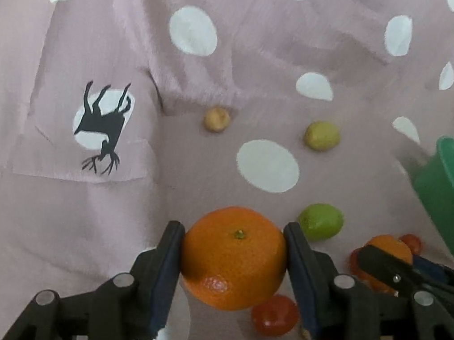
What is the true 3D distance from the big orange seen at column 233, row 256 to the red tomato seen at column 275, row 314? 0.095 m or so.
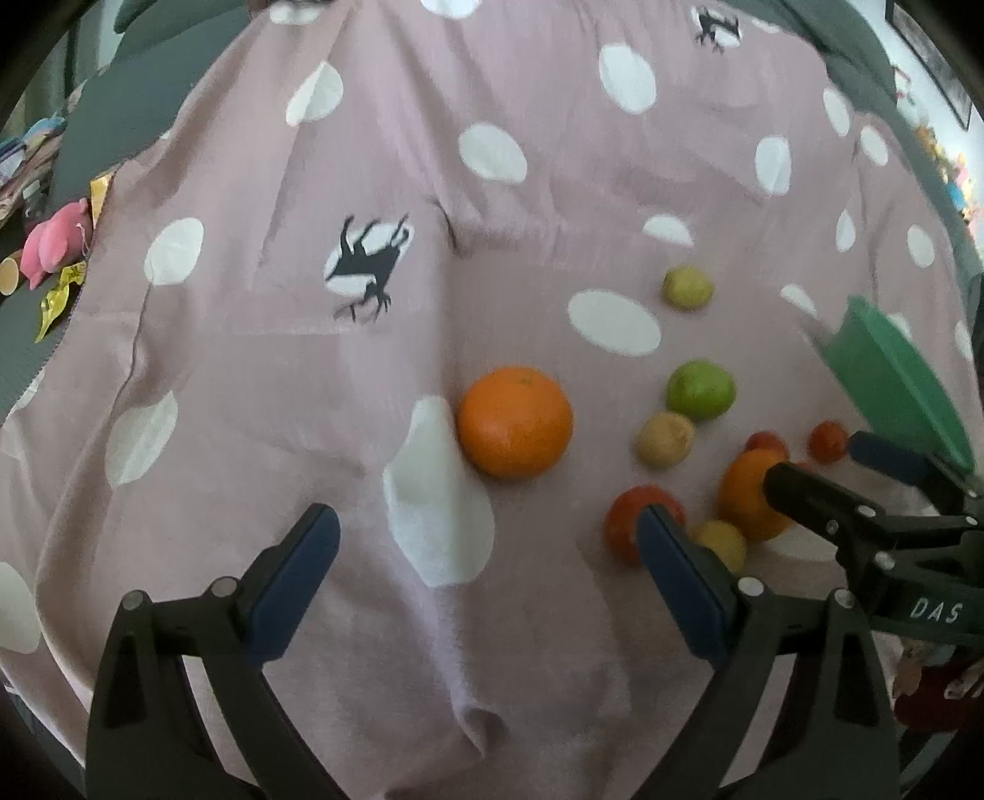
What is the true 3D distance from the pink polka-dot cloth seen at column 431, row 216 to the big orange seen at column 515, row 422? 0.179 m or so.
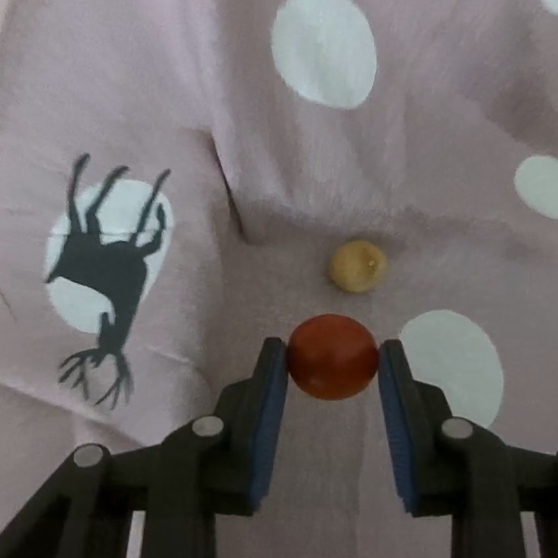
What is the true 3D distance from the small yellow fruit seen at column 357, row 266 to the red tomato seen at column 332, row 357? 0.079 m or so.
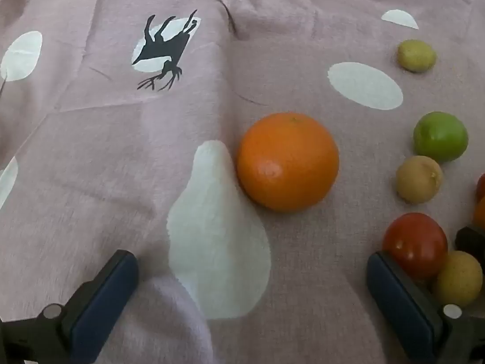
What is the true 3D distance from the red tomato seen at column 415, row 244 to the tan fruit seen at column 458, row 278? 0.030 m or so.
